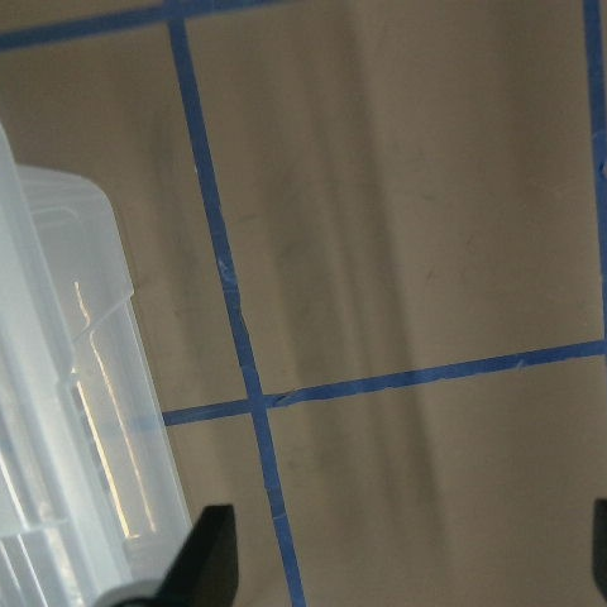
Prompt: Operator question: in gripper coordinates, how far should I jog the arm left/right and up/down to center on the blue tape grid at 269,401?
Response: The gripper should go 7.6 centimetres to the left and 3.2 centimetres down.

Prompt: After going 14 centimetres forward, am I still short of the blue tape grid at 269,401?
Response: yep

